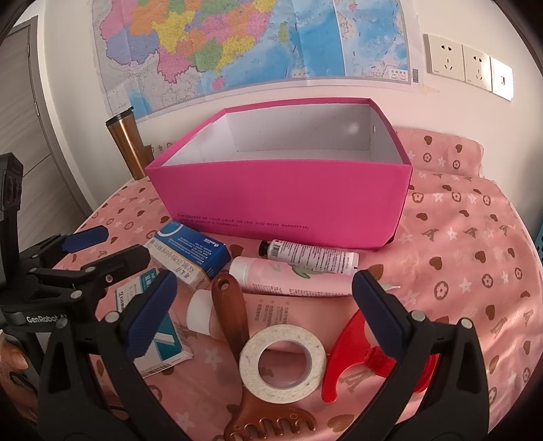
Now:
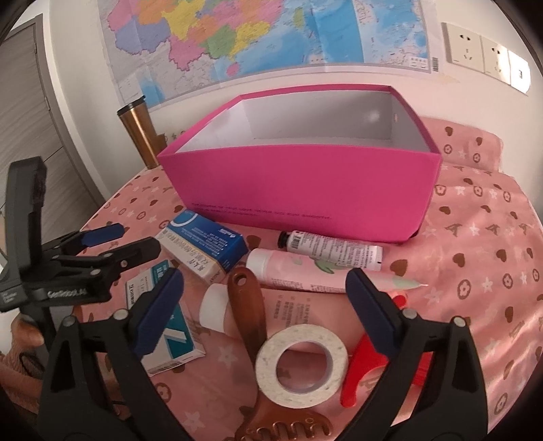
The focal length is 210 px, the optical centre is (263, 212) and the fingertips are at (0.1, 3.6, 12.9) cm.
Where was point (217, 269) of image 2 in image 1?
[201, 276]
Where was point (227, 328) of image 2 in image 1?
[212, 331]
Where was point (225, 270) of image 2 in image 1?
[209, 277]
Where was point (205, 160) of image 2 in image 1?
[190, 174]
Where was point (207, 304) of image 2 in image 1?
[193, 309]
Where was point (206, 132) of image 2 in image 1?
[191, 145]
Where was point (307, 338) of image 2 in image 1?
[285, 338]
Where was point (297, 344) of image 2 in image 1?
[276, 343]
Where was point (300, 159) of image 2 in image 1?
[279, 173]
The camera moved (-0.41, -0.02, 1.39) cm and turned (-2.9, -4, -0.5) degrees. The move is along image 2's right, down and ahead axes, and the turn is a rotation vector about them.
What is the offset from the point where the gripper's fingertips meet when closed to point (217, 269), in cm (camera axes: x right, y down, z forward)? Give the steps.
Match in image 1: (201, 276)
Lens distortion: small
Without the rotation = (201, 276) rotated by (2.9, 4, 0.5) degrees = (217, 263)
Shift in y = 263 - 269 = -6 px, too small to triangulate
Estimated depth ≈ 19.4 cm
Right of the camera ≈ -4.5 cm
Down from the camera ≈ 5.5 cm
Offset = (right, down, depth) - fingertips = (-4.5, 5.5, 19.4) - (0.1, 3.6, 12.9) = (-4.6, 1.9, 6.5) cm
Between the fingers? no
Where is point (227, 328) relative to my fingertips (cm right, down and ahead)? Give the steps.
Match in image 1: (212, 331)
Lens distortion: too large to triangulate
Estimated depth ≈ 14.3 cm
Right of the camera ≈ -2.8 cm
Down from the camera ≈ 9.0 cm
Offset = (right, down, depth) - fingertips = (-2.8, 9.0, 14.3) - (0.1, 3.6, 12.9) = (-2.9, 5.4, 1.4) cm
Between the fingers? no
